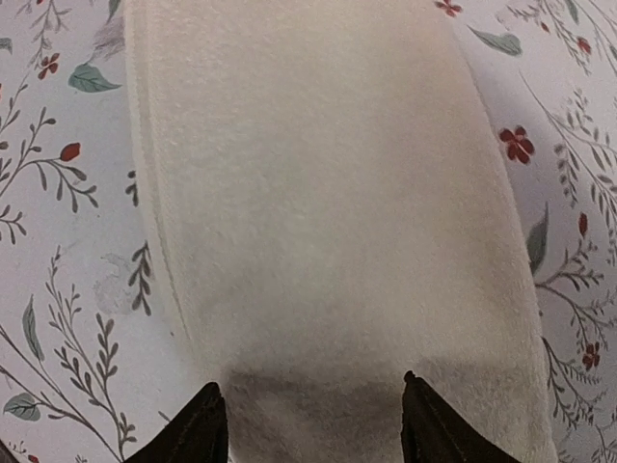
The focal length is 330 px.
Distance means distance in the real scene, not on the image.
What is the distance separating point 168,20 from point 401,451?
0.195 metres

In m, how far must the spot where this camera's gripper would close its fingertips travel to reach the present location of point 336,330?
0.023

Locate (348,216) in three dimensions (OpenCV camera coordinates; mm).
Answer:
(12, -4, 107)

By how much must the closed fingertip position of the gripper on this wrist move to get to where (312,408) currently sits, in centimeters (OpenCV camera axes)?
(-0.1, 0.9, 0.8)

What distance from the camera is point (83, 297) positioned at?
10.3 cm

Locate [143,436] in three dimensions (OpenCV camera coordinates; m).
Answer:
(-0.066, 0.082, 0.100)

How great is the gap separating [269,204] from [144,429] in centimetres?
10.1

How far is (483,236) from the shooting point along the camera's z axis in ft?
0.352

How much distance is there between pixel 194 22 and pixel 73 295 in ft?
0.390

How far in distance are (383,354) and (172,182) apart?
9.3 centimetres

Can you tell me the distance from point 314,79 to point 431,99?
44mm

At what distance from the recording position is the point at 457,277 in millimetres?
106

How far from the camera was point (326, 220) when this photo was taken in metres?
0.107

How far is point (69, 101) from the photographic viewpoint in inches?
4.24

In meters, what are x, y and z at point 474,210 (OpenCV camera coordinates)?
(0.059, -0.007, 0.108)

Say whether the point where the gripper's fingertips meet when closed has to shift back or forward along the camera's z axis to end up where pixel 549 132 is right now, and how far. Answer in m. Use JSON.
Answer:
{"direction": "forward", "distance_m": 0.017}

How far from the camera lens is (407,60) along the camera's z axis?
0.111 meters

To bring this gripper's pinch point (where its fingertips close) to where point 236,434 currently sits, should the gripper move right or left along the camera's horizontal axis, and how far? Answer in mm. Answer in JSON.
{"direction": "left", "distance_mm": 28}

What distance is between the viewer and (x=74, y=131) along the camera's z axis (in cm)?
10.7

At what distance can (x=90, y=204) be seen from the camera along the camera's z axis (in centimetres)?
10.5

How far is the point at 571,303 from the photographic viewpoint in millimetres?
107

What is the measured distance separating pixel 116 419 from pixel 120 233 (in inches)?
2.95
